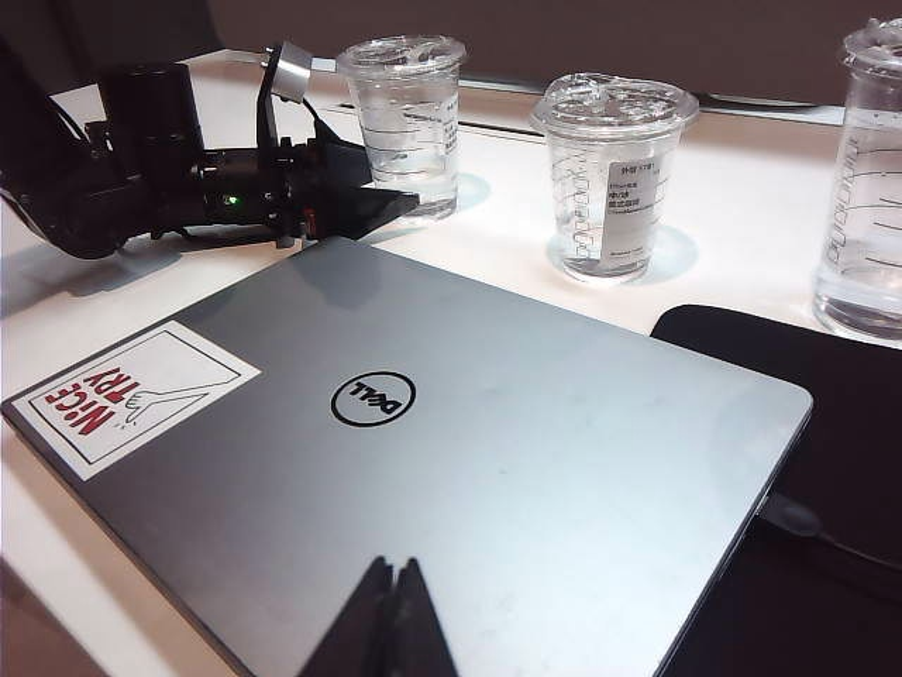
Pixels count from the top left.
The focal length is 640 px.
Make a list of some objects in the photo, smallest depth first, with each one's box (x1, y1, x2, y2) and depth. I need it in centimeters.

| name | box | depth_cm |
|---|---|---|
| black mat | [653, 306, 902, 677] | 21.9 |
| silver Dell laptop | [3, 240, 812, 677] | 24.5 |
| clear plastic cup | [815, 18, 902, 346] | 33.1 |
| clear plastic cup | [531, 73, 698, 279] | 34.9 |
| clear plastic cup | [337, 35, 467, 219] | 44.3 |

